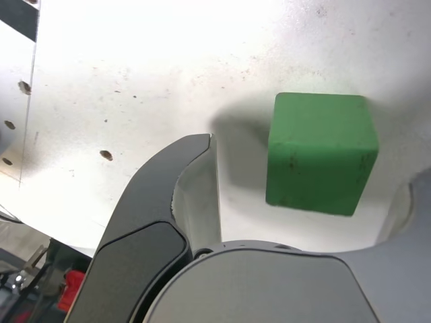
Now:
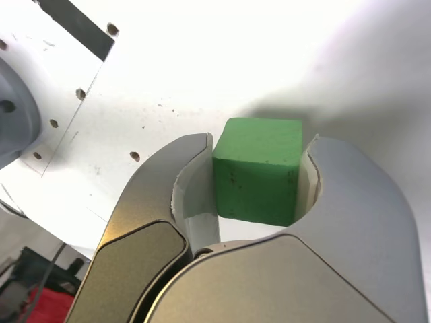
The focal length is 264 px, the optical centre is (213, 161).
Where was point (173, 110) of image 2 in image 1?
[134, 96]
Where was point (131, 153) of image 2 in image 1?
[102, 152]
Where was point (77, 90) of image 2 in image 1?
[19, 83]
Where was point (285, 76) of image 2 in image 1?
[274, 31]
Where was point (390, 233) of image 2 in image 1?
out of view
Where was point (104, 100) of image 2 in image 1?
[53, 92]
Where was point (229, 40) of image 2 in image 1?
out of view
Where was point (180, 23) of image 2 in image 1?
out of view
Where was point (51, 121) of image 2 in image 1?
[6, 122]
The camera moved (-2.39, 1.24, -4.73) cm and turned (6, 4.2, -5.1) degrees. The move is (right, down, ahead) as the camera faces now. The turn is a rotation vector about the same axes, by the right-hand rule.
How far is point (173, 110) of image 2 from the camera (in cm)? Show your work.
Match in image 1: (134, 96)
Lens distortion: small
With the camera's turn undone = (134, 96) rotated by (-6, -4.2, 5.1) degrees = (119, 116)
Parallax in x = 119 − 173 = -54 px
Pixels from centre = 119 − 213 = -94 px
Depth = (focal length × move right − pixels from centre × move ahead) ÷ parallax = (264 × (-2.39) − (-94) × (-4.73)) ÷ (-54) = (-630.96 − 444.62) ÷ (-54) = -1075.58 ÷ (-54) = 19.9 cm
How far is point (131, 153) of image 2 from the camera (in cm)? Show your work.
Match in image 1: (102, 152)
Lens distortion: small
With the camera's turn undone = (102, 152) rotated by (-6, -4.2, 5.1) degrees = (79, 169)
Parallax in x = 79 − 131 = -52 px
Pixels from centre = 79 − 213 = -134 px
Depth = (focal length × move right − pixels from centre × move ahead) ÷ parallax = (264 × (-2.39) − (-134) × (-4.73)) ÷ (-52) = (-630.96 − 633.82) ÷ (-52) = -1264.78 ÷ (-52) = 24.3 cm
